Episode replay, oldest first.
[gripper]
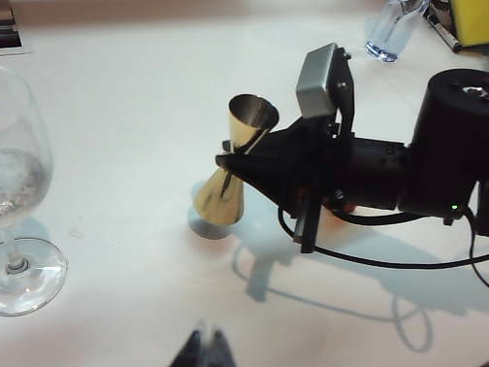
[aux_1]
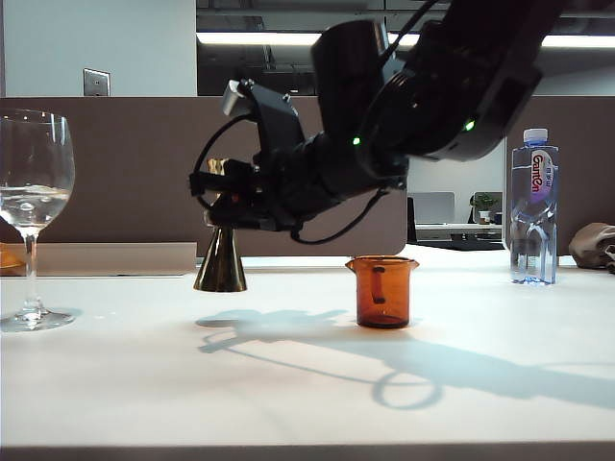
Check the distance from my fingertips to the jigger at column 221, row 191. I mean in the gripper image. 32.5 cm
